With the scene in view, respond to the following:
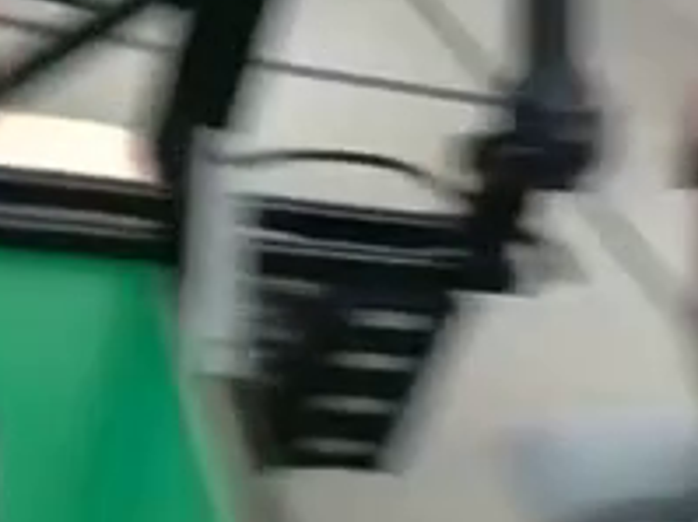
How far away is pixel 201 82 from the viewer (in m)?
0.711

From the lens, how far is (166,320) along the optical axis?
2.353ft

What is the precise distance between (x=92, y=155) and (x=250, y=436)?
0.283 m

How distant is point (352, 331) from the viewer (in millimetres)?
846

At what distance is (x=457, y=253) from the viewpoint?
0.883m

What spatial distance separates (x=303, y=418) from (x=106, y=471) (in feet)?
0.961

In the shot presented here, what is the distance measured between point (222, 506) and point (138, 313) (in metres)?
0.163

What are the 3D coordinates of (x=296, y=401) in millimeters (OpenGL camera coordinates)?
(-41, -105, -858)

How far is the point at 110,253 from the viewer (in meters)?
0.754

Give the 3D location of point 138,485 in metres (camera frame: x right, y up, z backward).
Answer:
(-0.111, -0.118, -0.596)

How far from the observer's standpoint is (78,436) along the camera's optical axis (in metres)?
0.610

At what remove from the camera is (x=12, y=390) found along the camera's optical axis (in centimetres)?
62.1

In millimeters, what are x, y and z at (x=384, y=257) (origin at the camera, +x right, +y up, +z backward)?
(25, 3, -846)

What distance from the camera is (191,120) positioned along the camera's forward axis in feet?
2.389

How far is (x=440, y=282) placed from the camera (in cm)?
86.1

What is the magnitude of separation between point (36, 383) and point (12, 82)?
0.182 metres
